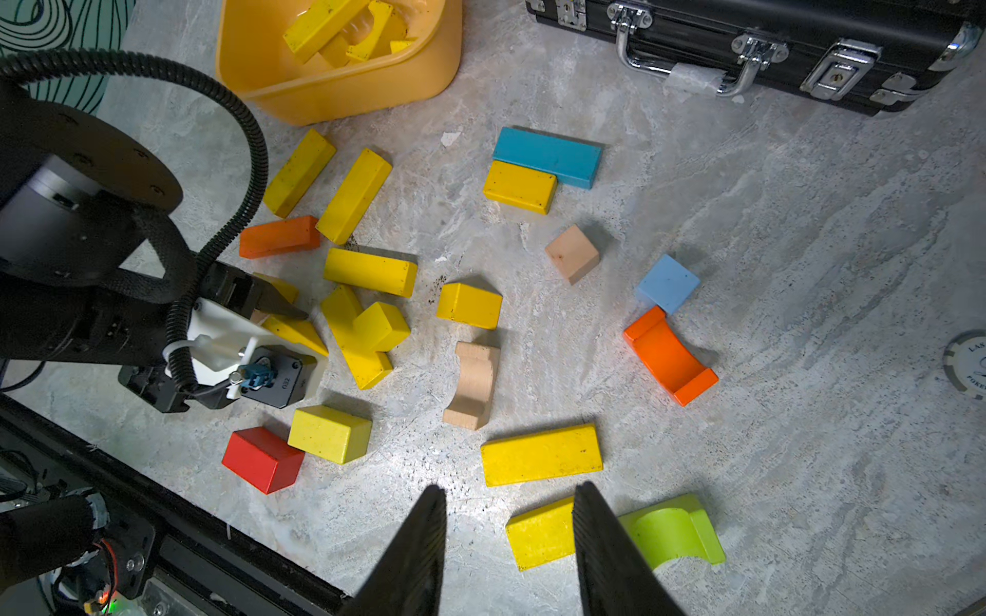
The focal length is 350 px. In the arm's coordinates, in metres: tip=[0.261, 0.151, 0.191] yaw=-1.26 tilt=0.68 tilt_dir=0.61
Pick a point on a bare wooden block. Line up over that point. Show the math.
Bare wooden block: at (467, 414)
Going straight down, the gripper lands at: (556, 417)
Gap right in the picture ≈ -0.066 m
Gap up in the picture ≈ 0.002 m
Picture right, in the arm's axes = (cos(yaw), sin(yaw)) = (cos(-1.26), sin(-1.26)) = (0.306, -0.952)
Picture up, in the arm's axes = (-sin(yaw), cos(yaw)) = (0.952, 0.306)
Move = gap right * picture right + gap up * picture up = -0.066 * (0.306, -0.952) + 0.002 * (0.952, 0.306) = (-0.018, 0.063) m
Goal = tip + move = (0.261, 0.151) + (-0.018, 0.063) = (0.243, 0.214) m
Distance to move = sqrt((-0.018)^2 + 0.063^2) = 0.066 m
Lined up before the move (within 0.02 m)? 0.066 >= 0.02, so no
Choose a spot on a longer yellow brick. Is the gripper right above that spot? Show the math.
Longer yellow brick: at (549, 454)
Going straight down, the gripper lands at: (556, 417)
Gap right in the picture ≈ -0.005 m
Gap up in the picture ≈ -0.025 m
Picture right, in the arm's axes = (cos(yaw), sin(yaw)) = (cos(-1.26), sin(-1.26)) = (0.306, -0.952)
Picture up, in the arm's axes = (-sin(yaw), cos(yaw)) = (0.952, 0.306)
Move = gap right * picture right + gap up * picture up = -0.005 * (0.306, -0.952) + (-0.025) * (0.952, 0.306) = (-0.025, -0.003) m
Goal = tip + move = (0.261, 0.151) + (-0.025, -0.003) = (0.236, 0.148) m
Distance to move = sqrt((-0.025)^2 + (-0.003)^2) = 0.025 m
Lined up (within 0.02 m)? 0.025 >= 0.02, so no
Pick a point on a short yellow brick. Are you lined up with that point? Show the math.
Short yellow brick: at (467, 304)
Going straight down, the gripper lands at: (556, 417)
Gap right in the picture ≈ -0.069 m
Gap up in the picture ≈ 0.084 m
Picture right, in the arm's axes = (cos(yaw), sin(yaw)) = (cos(-1.26), sin(-1.26)) = (0.306, -0.952)
Picture up, in the arm's axes = (-sin(yaw), cos(yaw)) = (0.952, 0.306)
Move = gap right * picture right + gap up * picture up = -0.069 * (0.306, -0.952) + 0.084 * (0.952, 0.306) = (0.059, 0.091) m
Goal = tip + move = (0.261, 0.151) + (0.059, 0.091) = (0.320, 0.242) m
Distance to move = sqrt(0.059^2 + 0.091^2) = 0.108 m
Lined up (within 0.02 m)? 0.108 >= 0.02, so no
